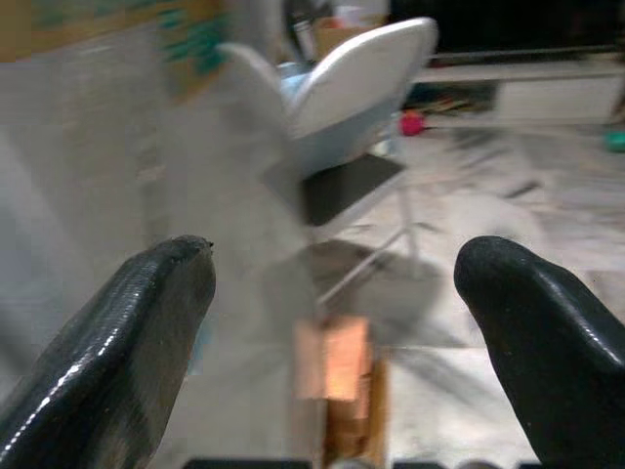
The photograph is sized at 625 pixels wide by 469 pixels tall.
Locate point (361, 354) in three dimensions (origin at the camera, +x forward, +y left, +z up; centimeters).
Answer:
(78.3, -8.8, -23.5)

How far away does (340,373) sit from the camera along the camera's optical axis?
2.454 feet

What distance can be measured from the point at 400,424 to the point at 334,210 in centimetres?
47.4

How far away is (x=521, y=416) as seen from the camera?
0.08m

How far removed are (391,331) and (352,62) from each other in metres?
0.66

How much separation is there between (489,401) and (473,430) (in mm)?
82

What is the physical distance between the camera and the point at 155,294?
0.07 m

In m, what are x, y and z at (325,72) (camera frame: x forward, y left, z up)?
(0.636, -0.014, 0.259)

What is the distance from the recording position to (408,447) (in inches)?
31.65

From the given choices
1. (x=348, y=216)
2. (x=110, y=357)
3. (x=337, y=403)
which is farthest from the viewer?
(x=348, y=216)

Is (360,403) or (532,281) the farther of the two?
(360,403)

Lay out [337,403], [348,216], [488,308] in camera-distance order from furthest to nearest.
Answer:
[348,216] > [337,403] > [488,308]

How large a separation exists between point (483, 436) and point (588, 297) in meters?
0.89

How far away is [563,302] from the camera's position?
0.07 m

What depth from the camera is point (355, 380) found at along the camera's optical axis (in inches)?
28.93

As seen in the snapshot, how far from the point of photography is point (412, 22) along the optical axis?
30.38 inches

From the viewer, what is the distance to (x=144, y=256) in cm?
7.6

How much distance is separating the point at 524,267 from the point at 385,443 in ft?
2.80

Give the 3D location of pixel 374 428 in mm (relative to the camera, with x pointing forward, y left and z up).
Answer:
(798, -116, -389)

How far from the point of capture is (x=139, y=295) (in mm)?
67

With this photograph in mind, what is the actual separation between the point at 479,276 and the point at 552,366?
29 millimetres

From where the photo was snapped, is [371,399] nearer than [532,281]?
No

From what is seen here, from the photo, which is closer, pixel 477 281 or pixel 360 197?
pixel 477 281
